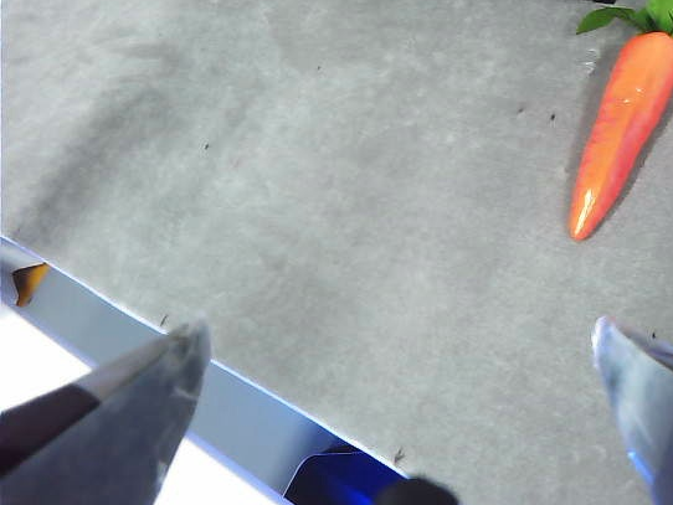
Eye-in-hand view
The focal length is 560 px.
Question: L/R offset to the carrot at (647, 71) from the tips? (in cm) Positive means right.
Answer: 14.8

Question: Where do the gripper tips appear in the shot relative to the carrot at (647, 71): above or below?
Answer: below

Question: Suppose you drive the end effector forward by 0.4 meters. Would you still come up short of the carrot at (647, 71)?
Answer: no

